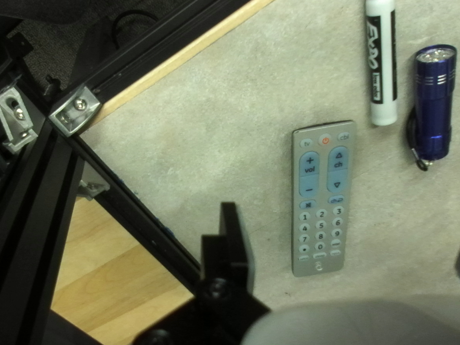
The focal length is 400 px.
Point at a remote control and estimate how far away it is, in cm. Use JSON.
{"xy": [322, 141], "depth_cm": 30.8}
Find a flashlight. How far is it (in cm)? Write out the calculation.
Pixel: (428, 122)
Opposite edges: (426, 170), (435, 45)
Apparent size = √((435 − 426)² + (170 − 45)²) = 125 px
Actual size ≈ 9.8 cm
Distance from the camera = focal length × actual size / apparent size = 400 × 9.8 / 125 = 31.4 cm
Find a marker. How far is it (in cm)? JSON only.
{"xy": [388, 108], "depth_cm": 29.8}
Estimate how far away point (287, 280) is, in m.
0.429
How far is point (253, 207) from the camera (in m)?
0.365
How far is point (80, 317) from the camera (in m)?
0.432
